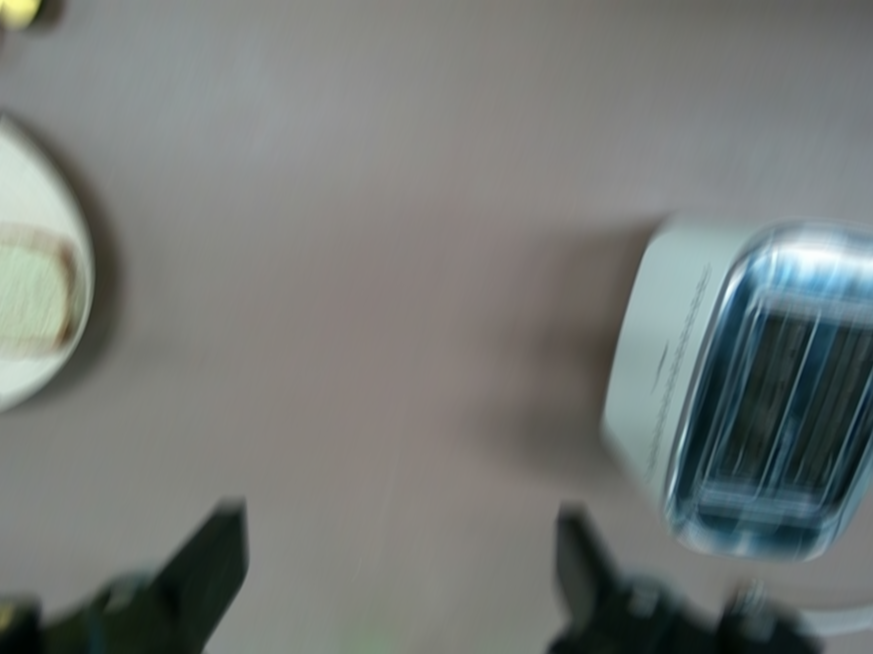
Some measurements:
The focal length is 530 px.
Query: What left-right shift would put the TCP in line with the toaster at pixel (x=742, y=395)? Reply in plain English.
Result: For the toaster at pixel (x=742, y=395): 252 millimetres right.
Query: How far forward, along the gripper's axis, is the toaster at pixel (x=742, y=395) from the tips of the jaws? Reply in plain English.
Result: The toaster at pixel (x=742, y=395) is 246 millimetres ahead.
